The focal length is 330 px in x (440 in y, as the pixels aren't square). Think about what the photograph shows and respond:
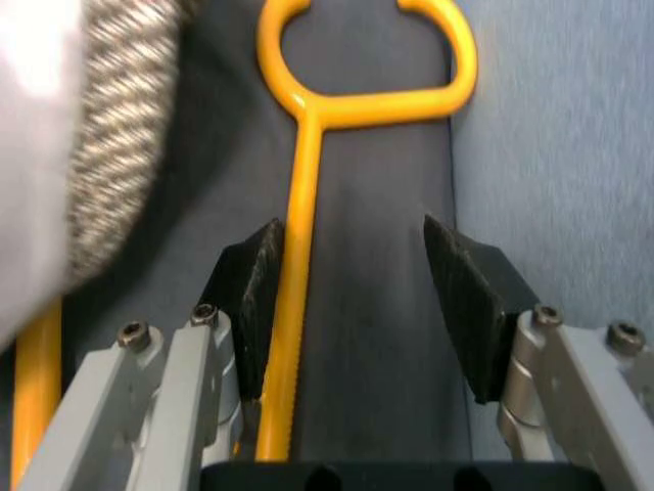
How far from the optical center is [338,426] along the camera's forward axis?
0.524ft

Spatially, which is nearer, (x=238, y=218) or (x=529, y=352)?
(x=529, y=352)

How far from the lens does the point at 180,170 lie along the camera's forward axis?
162mm

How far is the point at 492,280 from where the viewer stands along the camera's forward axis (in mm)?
101

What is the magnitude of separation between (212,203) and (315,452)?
0.102m

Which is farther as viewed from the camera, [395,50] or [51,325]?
[395,50]

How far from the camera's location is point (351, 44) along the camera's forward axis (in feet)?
0.635

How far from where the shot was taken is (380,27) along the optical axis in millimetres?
200

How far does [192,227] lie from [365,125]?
0.098m

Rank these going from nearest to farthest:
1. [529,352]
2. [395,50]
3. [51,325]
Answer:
1. [529,352]
2. [51,325]
3. [395,50]

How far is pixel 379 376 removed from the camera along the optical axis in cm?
16.7

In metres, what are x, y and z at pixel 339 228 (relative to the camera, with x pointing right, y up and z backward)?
(0.008, 0.007, -0.174)

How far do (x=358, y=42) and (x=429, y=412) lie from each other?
15.9 cm

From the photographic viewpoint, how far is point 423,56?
0.203m

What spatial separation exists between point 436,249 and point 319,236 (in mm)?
60

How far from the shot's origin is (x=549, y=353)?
0.269 ft

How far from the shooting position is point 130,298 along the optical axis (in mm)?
147

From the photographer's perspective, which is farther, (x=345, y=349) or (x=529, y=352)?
(x=345, y=349)

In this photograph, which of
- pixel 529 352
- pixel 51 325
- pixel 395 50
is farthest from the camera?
pixel 395 50

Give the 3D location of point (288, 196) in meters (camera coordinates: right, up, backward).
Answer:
(-0.018, 0.019, -0.171)

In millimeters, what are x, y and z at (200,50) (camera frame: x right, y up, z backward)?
(-64, 77, -172)

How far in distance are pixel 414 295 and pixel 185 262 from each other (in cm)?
11.6

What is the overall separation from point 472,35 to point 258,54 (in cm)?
12.3
